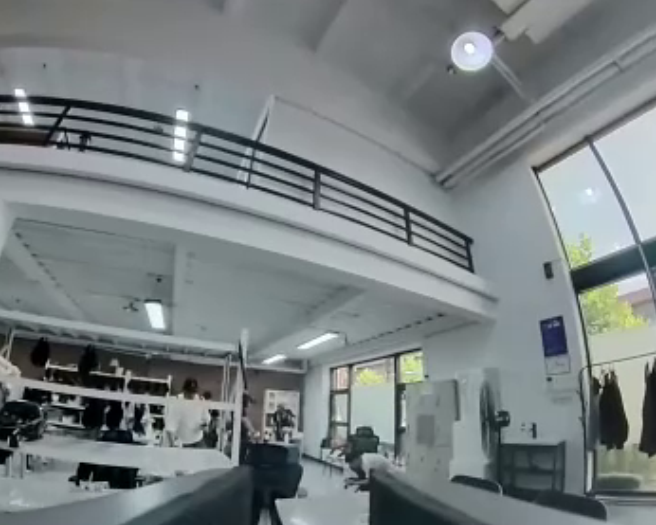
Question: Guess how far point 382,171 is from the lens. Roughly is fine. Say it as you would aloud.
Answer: four hundred five centimetres

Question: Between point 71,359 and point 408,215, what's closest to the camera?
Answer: point 408,215

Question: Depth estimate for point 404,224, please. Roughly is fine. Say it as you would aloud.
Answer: three hundred sixty-six centimetres

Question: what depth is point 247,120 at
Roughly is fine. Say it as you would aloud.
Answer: four hundred forty-seven centimetres

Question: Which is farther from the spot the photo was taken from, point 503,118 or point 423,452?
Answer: point 503,118

